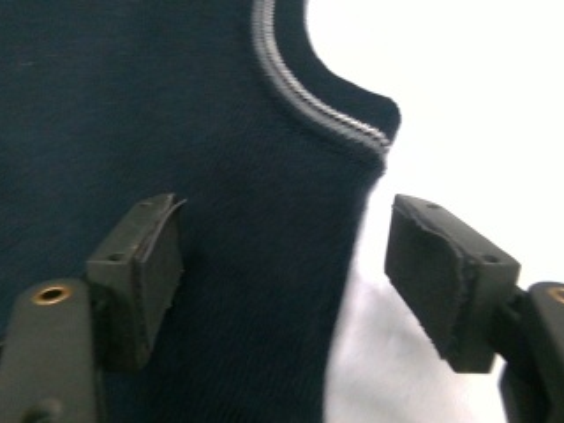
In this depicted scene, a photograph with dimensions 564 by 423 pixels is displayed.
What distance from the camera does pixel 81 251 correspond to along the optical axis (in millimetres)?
102

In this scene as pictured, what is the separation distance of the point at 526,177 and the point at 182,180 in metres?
0.115

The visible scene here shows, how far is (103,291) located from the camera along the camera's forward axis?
2.74 inches

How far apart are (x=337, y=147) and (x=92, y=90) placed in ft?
0.329

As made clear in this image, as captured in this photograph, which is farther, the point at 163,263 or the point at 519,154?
the point at 519,154

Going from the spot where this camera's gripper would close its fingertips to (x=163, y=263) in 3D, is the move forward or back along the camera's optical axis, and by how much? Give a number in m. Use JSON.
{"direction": "back", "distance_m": 0.029}

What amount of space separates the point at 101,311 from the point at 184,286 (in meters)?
0.029

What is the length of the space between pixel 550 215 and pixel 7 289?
0.162 m

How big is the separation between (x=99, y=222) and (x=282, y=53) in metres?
0.101

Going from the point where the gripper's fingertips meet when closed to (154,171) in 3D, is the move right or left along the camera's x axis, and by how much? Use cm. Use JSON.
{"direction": "left", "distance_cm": 4.2}

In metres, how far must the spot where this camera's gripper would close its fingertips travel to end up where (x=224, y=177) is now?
0.025

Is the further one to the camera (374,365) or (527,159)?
(527,159)

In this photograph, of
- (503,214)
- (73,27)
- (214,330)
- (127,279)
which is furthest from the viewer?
(73,27)

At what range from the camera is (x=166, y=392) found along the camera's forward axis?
0.279ft

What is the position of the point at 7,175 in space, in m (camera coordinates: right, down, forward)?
(-0.089, -0.012, 0.117)

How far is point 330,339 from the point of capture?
0.325ft

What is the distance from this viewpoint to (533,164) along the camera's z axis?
5.46 inches

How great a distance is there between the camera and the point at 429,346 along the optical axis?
0.110 m

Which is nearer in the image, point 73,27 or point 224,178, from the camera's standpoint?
point 224,178

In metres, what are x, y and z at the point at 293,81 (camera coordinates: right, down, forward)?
(0.004, -0.051, 0.150)

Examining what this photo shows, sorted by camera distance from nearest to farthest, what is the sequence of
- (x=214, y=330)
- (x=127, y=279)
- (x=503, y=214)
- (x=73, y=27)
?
1. (x=127, y=279)
2. (x=214, y=330)
3. (x=503, y=214)
4. (x=73, y=27)

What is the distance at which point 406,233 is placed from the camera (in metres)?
0.093

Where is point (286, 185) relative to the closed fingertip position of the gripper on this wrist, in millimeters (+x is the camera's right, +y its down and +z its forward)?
(1, -15, 16)

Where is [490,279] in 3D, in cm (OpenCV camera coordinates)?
(3.8, 1.2, 7.3)

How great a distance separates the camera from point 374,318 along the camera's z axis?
0.111 metres

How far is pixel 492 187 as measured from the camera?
13.4 cm

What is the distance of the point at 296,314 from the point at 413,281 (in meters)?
0.028
